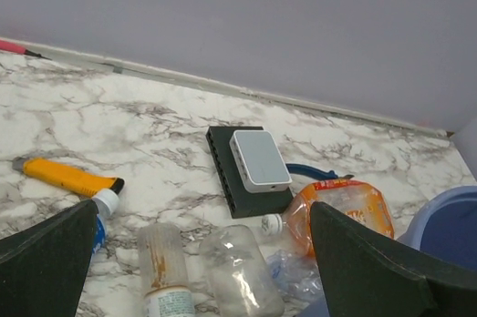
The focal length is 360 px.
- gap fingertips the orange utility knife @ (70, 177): 14 in
